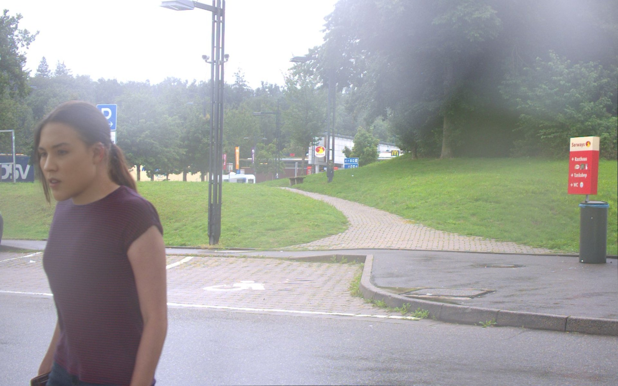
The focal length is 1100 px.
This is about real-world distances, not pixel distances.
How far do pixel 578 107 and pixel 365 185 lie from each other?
8289 millimetres

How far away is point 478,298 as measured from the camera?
12.9 m

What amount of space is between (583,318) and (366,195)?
26479 millimetres

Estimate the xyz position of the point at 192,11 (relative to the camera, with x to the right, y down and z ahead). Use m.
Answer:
(-2.31, -3.58, 22.35)

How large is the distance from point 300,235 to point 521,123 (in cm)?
2598

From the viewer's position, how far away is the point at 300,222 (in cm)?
2544

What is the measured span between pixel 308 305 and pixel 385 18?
98.8 ft

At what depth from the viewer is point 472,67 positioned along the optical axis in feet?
165

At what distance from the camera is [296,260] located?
19.6m

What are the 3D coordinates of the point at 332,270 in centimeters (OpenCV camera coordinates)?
(42, 133, 1818)

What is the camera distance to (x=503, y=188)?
30588 mm

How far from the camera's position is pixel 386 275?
15.4m

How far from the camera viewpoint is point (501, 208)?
2812cm

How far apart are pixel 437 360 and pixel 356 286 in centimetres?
629

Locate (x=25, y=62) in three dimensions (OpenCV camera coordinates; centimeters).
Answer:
(-1380, -615, 5411)

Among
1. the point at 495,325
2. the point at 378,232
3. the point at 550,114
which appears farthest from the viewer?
the point at 550,114

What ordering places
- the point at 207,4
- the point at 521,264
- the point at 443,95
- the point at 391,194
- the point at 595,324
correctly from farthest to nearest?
the point at 443,95 → the point at 391,194 → the point at 207,4 → the point at 521,264 → the point at 595,324

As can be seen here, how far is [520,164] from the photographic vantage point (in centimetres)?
4059

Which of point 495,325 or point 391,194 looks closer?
point 495,325

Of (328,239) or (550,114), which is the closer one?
(328,239)

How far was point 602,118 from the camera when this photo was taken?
4027 cm

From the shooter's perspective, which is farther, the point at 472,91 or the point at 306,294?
the point at 472,91

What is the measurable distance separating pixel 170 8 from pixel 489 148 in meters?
30.5
